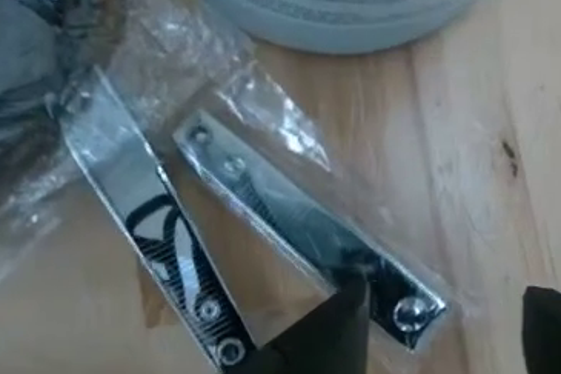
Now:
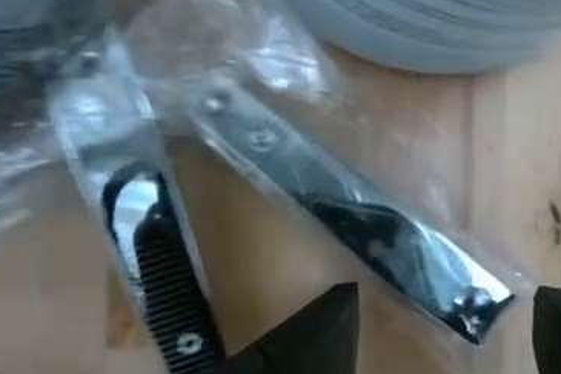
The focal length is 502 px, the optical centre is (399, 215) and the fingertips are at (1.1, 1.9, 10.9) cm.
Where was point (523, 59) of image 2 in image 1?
[448, 17]
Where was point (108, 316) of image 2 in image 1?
[142, 301]
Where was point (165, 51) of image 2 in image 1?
[139, 78]
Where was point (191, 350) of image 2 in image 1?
[211, 315]
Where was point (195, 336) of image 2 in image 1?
[213, 304]
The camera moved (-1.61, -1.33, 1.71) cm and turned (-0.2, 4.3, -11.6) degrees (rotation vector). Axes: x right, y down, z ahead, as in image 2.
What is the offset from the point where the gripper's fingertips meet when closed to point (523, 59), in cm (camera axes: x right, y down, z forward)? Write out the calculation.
Match in image 1: (448, 17)
Lens distortion: small
Without the rotation = (448, 17) rotated by (0.2, -4.3, 11.6) degrees = (449, 26)
Disparity in x = 449 - 523 = -74 px
Pixels from centre = 449 - 399 = 50 px
Depth = (focal length * move right - pixels from centre * move ahead) / disparity = (502 * (-1.61) - 50 * 1.71) / (-74) = (-808.22 - 85.5) / (-74) = -893.72 / (-74) = 12.1 cm
Right of the camera = (x - centre x) * depth / focal length = (523 - 399) * 12.1 / 502 = 3.0 cm
Down from the camera = (y - centre y) * depth / focal length = (59 - 215) * 12.1 / 502 = -3.8 cm
From the fingertips = (right, down, depth) - fingertips = (3.0, -3.8, 12.1) - (1.1, 1.9, 10.9) = (1.9, -5.7, 1.2) cm
Between the fingers? no
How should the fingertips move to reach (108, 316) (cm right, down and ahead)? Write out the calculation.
Match in image 1: (142, 301)
Lens distortion: small
Without the rotation = (142, 301) rotated by (0.2, -4.3, 11.6) degrees = (80, 243)
Disparity in y = 243 - 316 = -73 px
Pixels from centre = 243 - 215 = 28 px
Depth = (focal length * move down - pixels from centre * move ahead) / disparity = (502 * (-1.33) - 28 * 1.71) / (-73) = (-667.66 - 47.88) / (-73) = -715.54 / (-73) = 9.8 cm
Right of the camera = (x - centre x) * depth / focal length = (108 - 399) * 9.8 / 502 = -5.7 cm
Down from the camera = (y - centre y) * depth / focal length = (316 - 215) * 9.8 / 502 = 2.0 cm
From the fingertips = (right, down, depth) - fingertips = (-5.7, 2.0, 9.8) - (1.1, 1.9, 10.9) = (-6.8, 0.1, -1.1) cm
Between the fingers? no
